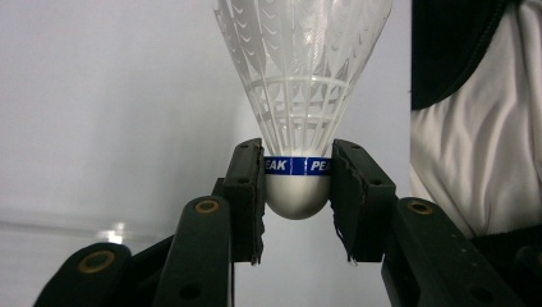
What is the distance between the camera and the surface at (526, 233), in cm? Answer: 26.4 centimeters.
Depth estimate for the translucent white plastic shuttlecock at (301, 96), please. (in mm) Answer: 84 millimeters.
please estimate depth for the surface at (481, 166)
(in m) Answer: 0.277 meters.
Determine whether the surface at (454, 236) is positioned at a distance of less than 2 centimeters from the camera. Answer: No.
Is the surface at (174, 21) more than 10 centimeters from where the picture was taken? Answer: Yes.
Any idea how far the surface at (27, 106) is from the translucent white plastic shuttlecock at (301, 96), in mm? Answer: 259 millimeters.
